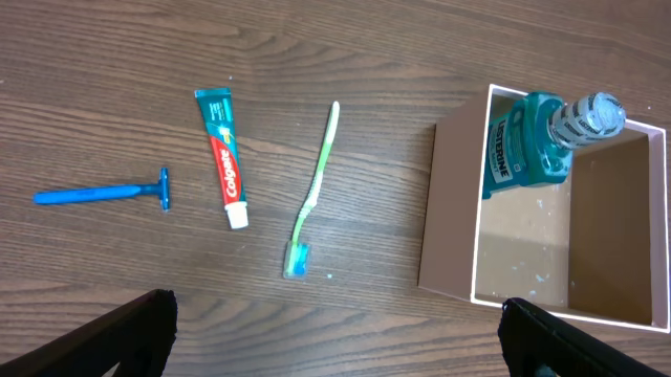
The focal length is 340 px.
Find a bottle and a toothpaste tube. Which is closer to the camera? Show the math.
Bottle: pixel (546, 129), depth ≈ 25.4 cm
Toothpaste tube: pixel (213, 98), depth ≈ 34.1 cm
Compare the depths: 25.4 < 34.1
Closer: bottle
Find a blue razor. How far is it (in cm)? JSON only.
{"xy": [66, 197], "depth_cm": 30.0}
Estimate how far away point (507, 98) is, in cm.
30.6
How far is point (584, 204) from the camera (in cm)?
39.0
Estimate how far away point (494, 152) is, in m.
0.301
